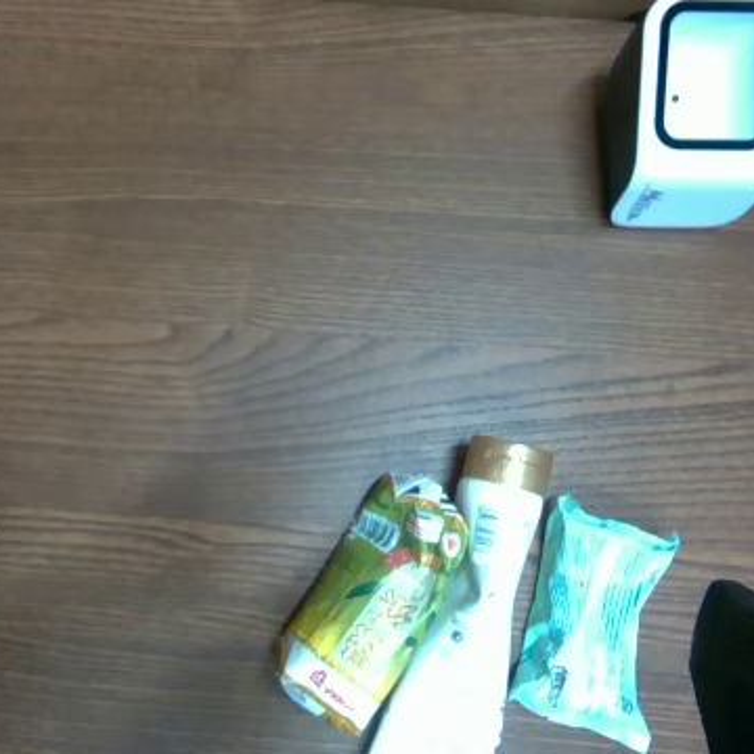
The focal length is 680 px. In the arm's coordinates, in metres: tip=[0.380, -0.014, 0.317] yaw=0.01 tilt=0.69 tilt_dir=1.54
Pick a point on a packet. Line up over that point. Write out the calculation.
Packet: pixel (361, 621)
Where the gripper would land: (303, 560)
Gap right in the image ~ 0.032 m
Gap up in the image ~ -0.029 m
Image right, in the arm's axes = (cos(yaw), sin(yaw)) = (cos(0.01), sin(0.01)) = (1.000, 0.010)
Image up, in the arm's axes = (-sin(yaw), cos(yaw)) = (-0.010, 1.000)
Move = gap right * image right + gap up * image up = 0.032 * (1.000, 0.010) + (-0.029) * (-0.010, 1.000) = (0.032, -0.029) m
Goal = tip + move = (0.380, -0.014) + (0.032, -0.029) = (0.412, -0.043) m
Distance to move = sqrt(0.032**2 + (-0.029)**2) = 0.043 m
Already lined up (within 0.02 m)? 0.043 >= 0.02, so no
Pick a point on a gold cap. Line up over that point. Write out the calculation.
Gold cap: pixel (501, 461)
Where the gripper would land: (303, 560)
Gap right in the image ~ 0.109 m
Gap up in the image ~ 0.055 m
Image right, in the arm's axes = (cos(yaw), sin(yaw)) = (cos(0.01), sin(0.01)) = (1.000, 0.010)
Image up, in the arm's axes = (-sin(yaw), cos(yaw)) = (-0.010, 1.000)
Move = gap right * image right + gap up * image up = 0.109 * (1.000, 0.010) + 0.055 * (-0.010, 1.000) = (0.108, 0.056) m
Goal = tip + move = (0.380, -0.014) + (0.108, 0.056) = (0.488, 0.042) m
Distance to move = sqrt(0.108**2 + 0.056**2) = 0.122 m
Already lined up (within 0.02 m)? 0.122 >= 0.02, so no
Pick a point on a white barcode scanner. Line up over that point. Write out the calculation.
White barcode scanner: pixel (696, 84)
Where the gripper would land: (303, 560)
Gap right in the image ~ 0.229 m
Gap up in the image ~ 0.277 m
Image right, in the arm's axes = (cos(yaw), sin(yaw)) = (cos(0.01), sin(0.01)) = (1.000, 0.010)
Image up, in the arm's axes = (-sin(yaw), cos(yaw)) = (-0.010, 1.000)
Move = gap right * image right + gap up * image up = 0.229 * (1.000, 0.010) + 0.277 * (-0.010, 1.000) = (0.226, 0.279) m
Goal = tip + move = (0.380, -0.014) + (0.226, 0.279) = (0.606, 0.265) m
Distance to move = sqrt(0.226**2 + 0.279**2) = 0.359 m
Already lined up (within 0.02 m)? 0.359 >= 0.02, so no
